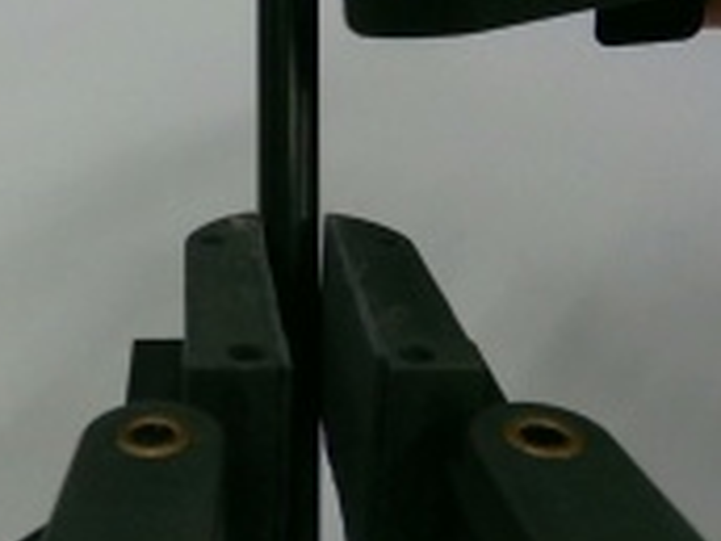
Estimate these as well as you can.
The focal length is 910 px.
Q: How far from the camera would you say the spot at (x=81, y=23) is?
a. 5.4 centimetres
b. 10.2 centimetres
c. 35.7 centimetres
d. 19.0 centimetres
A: c. 35.7 centimetres
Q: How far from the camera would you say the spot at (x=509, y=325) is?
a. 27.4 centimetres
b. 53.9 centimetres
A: a. 27.4 centimetres
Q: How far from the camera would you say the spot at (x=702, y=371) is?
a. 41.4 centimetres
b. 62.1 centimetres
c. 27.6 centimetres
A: c. 27.6 centimetres
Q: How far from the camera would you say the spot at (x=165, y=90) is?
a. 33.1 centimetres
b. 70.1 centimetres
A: a. 33.1 centimetres
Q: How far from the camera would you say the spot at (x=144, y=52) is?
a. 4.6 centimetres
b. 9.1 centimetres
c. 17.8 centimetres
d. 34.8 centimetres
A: d. 34.8 centimetres
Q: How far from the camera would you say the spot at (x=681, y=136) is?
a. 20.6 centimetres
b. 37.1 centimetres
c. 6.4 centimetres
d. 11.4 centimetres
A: b. 37.1 centimetres
